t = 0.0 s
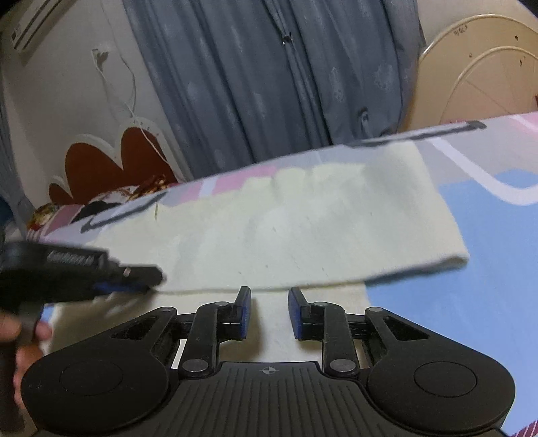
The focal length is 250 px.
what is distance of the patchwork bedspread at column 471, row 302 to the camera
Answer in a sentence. From where the picture was taken, the patchwork bedspread at column 471, row 302 is about 105 millimeters away.
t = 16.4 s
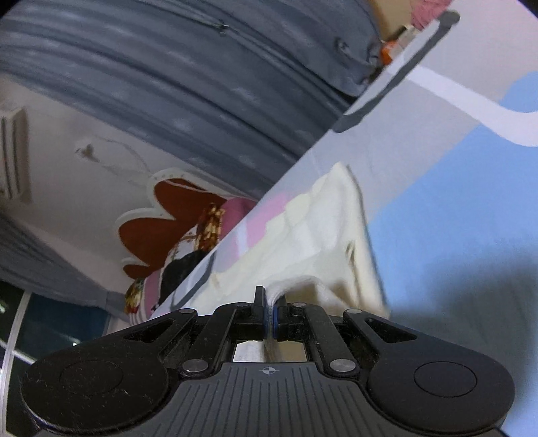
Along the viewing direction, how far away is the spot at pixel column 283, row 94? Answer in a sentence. The photo places the spot at pixel column 283, row 94 at a depth of 1045 millimeters.
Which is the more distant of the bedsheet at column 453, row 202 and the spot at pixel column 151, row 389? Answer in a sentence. Comparing the spot at pixel column 151, row 389 and the bedsheet at column 453, row 202, the more distant object is the bedsheet at column 453, row 202.
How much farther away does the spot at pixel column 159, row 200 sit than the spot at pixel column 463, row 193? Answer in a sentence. Relative to the spot at pixel column 463, row 193, the spot at pixel column 159, row 200 is further back by 1343 millimeters.
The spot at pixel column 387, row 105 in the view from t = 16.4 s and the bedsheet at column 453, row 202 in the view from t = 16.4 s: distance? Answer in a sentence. The actual distance between the spot at pixel column 387, row 105 in the view from t = 16.4 s and the bedsheet at column 453, row 202 in the view from t = 16.4 s is close to 156 millimeters.
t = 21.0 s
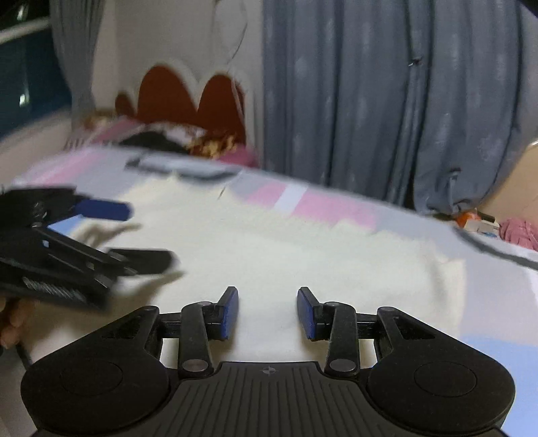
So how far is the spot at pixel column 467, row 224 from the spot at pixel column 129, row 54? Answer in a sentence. Going straight from the spot at pixel column 467, row 224 to the spot at pixel column 129, row 54 covers 2495 millimeters.
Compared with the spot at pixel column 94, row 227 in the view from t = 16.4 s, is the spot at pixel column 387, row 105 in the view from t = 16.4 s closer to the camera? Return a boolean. true
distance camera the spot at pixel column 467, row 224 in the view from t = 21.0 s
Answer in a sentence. Measured from the camera, the spot at pixel column 467, row 224 in the view from t = 21.0 s is 841 millimeters away.
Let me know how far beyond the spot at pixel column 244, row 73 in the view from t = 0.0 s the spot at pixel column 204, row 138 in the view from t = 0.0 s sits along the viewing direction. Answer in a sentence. The spot at pixel column 204, row 138 in the view from t = 0.0 s is more remote from the camera than the spot at pixel column 244, row 73 in the view from t = 0.0 s by 174 millimeters.
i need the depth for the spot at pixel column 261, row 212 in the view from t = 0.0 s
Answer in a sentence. The spot at pixel column 261, row 212 in the view from t = 0.0 s lies at roughly 256 millimeters from the camera.
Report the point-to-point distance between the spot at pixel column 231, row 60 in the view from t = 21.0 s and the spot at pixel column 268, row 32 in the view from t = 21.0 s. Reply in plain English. Straight-line distance, the spot at pixel column 231, row 60 in the view from t = 21.0 s to the spot at pixel column 268, row 32 in the view from t = 21.0 s: 322 millimeters.
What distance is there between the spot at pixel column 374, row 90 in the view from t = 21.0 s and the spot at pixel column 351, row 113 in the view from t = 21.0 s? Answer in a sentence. The straight-line distance between the spot at pixel column 374, row 90 in the view from t = 21.0 s and the spot at pixel column 351, row 113 in the view from t = 21.0 s is 154 millimeters.
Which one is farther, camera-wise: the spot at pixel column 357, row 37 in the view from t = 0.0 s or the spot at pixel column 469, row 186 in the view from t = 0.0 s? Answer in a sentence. Of the two, the spot at pixel column 357, row 37 in the view from t = 0.0 s and the spot at pixel column 469, row 186 in the view from t = 0.0 s, the farther is the spot at pixel column 357, row 37 in the view from t = 0.0 s.
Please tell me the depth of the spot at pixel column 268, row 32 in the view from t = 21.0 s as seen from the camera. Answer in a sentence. Seen from the camera, the spot at pixel column 268, row 32 in the view from t = 21.0 s lies at a depth of 892 millimeters.
